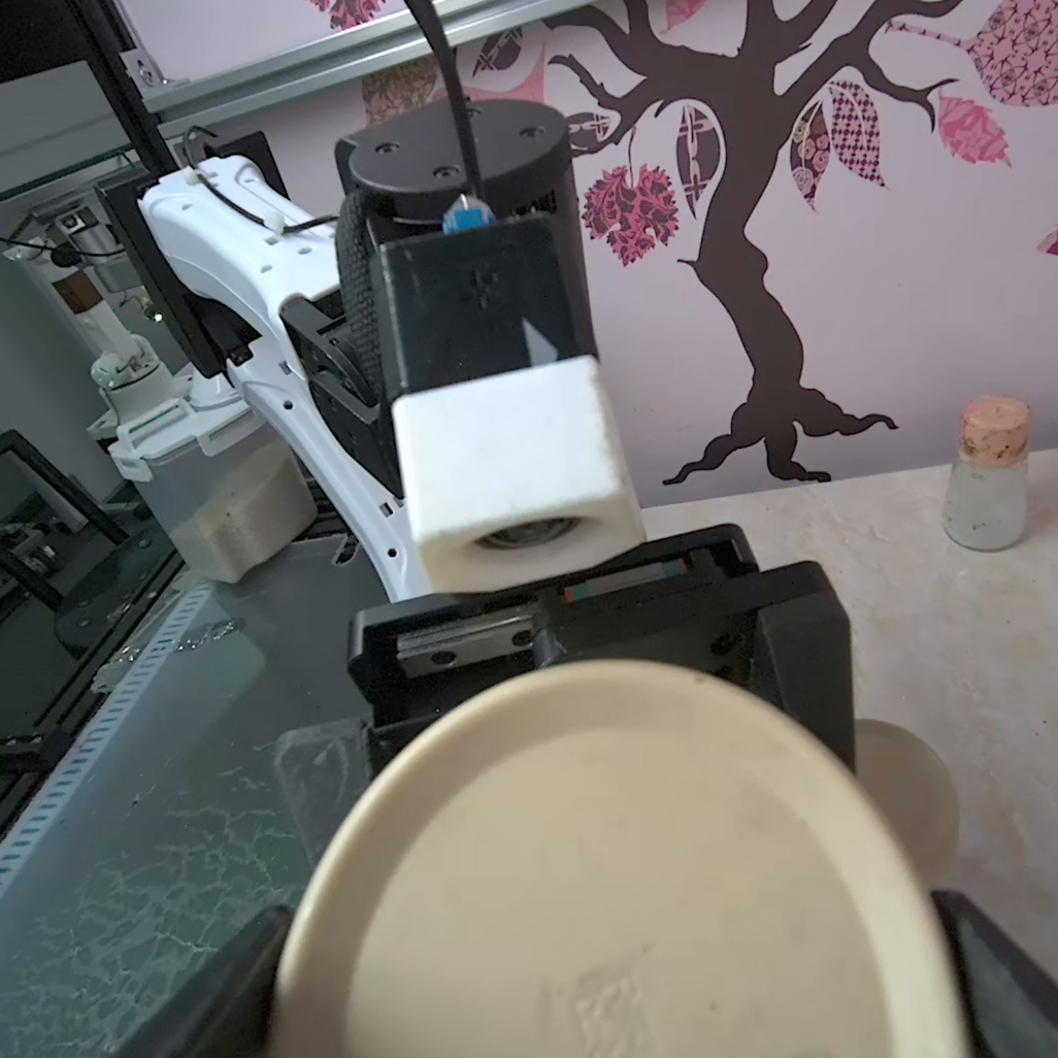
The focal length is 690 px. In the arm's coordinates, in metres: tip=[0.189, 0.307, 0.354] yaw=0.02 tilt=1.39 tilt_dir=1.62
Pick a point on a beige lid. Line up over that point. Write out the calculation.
Beige lid: at (618, 967)
Spot straight below the gripper: (622, 942)
Gap right in the picture: about 0.003 m
Gap up in the picture: about -0.010 m
Picture right, in the arm's axes = (cos(yaw), sin(yaw)) = (cos(0.02), sin(0.02)) = (1.000, 0.020)
Picture up, in the arm's axes = (-sin(yaw), cos(yaw)) = (-0.020, 1.000)
Move = gap right * picture right + gap up * picture up = 0.003 * (1.000, 0.020) + (-0.010) * (-0.020, 1.000) = (0.003, -0.010) m
Target = tip + move = (0.189, 0.307) + (0.003, -0.010) = (0.192, 0.297) m
Length of the move = sqrt(0.003^2 + (-0.010)^2) = 0.010 m
Already lined up (within 0.02 m)? 0.010 < 0.02, so yes
